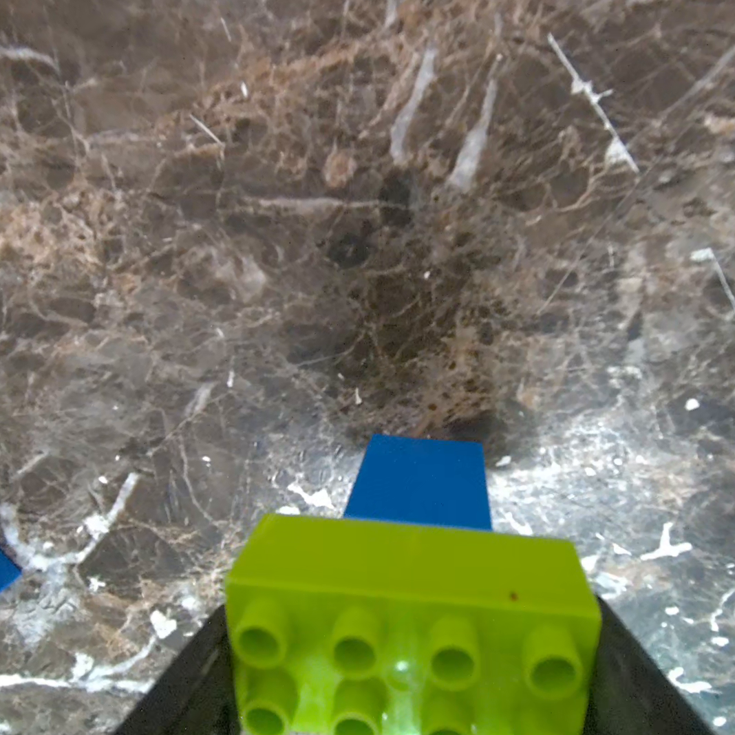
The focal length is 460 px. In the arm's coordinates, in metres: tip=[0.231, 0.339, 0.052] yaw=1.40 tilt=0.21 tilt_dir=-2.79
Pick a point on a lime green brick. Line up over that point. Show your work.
Lime green brick: at (413, 636)
Where the gripper would land: (412, 624)
Error right in the image ≈ 0.001 m
Error up in the image ≈ 0.011 m, ignoring height (the point only appears below the landing spot because of the viewpoint)
Image right, in the arm's axes = (cos(yaw), sin(yaw)) = (cos(1.40), sin(1.40)) = (0.170, 0.985)
Image up, in the arm's axes = (-sin(yaw), cos(yaw)) = (-0.985, 0.170)
Move = error right * image right + error up * image up = 0.001 * (0.170, 0.985) + 0.011 * (-0.985, 0.170) = (-0.011, 0.003) m
New position = tip + move = (0.231, 0.339) + (-0.011, 0.003) = (0.220, 0.342) m
Length of the move = sqrt((-0.011)^2 + 0.003^2) = 0.011 m
Lined up to begin with (within 0.02 m)? 0.011 < 0.02, so yes
